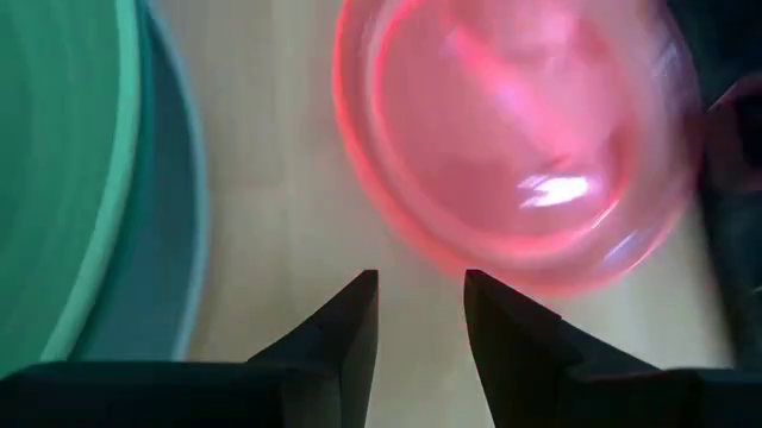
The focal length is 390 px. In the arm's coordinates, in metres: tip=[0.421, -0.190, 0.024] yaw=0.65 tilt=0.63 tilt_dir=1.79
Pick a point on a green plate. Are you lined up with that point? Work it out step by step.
Green plate: pixel (69, 65)
Going straight down, the gripper lands at: (387, 288)
Offset right in the image ≈ -0.104 m
Offset up in the image ≈ 0.065 m
Image right, in the arm's axes = (cos(yaw), sin(yaw)) = (cos(0.65), sin(0.65)) = (0.796, 0.605)
Image up, in the arm's axes = (-sin(yaw), cos(yaw)) = (-0.605, 0.796)
Move = offset right * image right + offset up * image up = -0.104 * (0.796, 0.605) + 0.065 * (-0.605, 0.796) = (-0.122, -0.011) m
Goal = tip + move = (0.421, -0.190) + (-0.122, -0.011) = (0.299, -0.201) m
Length of the move = sqrt((-0.122)^2 + (-0.011)^2) = 0.122 m
Lined up (within 0.02 m)? 0.122 >= 0.02, so no
